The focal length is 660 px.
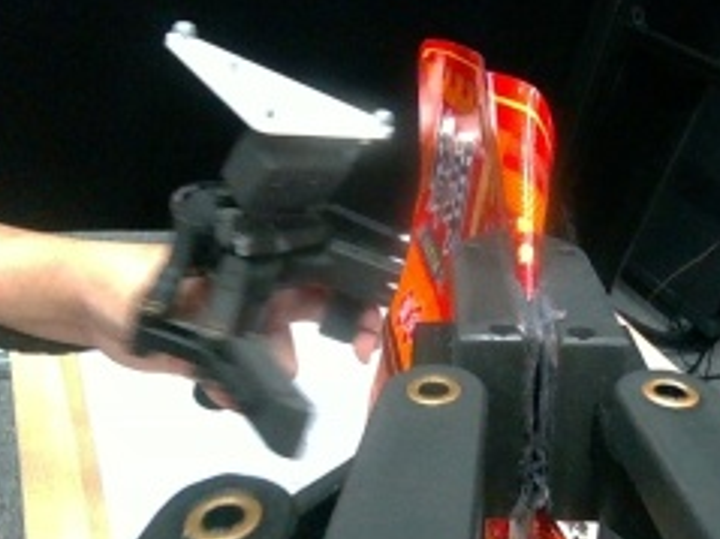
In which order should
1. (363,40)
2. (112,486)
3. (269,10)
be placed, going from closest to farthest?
(112,486) → (269,10) → (363,40)

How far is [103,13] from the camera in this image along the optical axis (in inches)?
45.14

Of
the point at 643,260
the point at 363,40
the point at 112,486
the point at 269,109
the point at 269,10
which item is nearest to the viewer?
the point at 269,109

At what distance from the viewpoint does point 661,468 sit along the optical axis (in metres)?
0.06

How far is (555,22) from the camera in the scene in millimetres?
1464

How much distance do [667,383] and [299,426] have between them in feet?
0.51

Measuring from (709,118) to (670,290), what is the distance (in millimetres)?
468

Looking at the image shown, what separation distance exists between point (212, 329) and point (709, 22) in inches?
58.79

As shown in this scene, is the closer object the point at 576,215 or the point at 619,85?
the point at 619,85

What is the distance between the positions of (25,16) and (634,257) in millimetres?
1486

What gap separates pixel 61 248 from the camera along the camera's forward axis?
0.32 meters

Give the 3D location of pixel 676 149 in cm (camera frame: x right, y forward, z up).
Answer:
(78.0, 152.3, 29.8)

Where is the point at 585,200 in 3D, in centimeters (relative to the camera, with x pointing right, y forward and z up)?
(62.9, 175.2, 19.3)

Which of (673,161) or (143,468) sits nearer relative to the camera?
(143,468)

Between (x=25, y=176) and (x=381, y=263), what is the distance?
1.17 metres

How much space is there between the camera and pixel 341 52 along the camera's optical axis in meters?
1.32

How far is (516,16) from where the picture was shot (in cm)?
141.4

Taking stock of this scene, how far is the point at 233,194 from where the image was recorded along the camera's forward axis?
276mm

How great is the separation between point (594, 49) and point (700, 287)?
0.70 metres

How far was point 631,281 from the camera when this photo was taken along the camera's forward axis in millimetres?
1779

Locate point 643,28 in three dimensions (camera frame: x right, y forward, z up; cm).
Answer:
(65.5, 143.3, 56.0)

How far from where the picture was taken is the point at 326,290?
0.29 meters

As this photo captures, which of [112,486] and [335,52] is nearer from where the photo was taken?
[112,486]
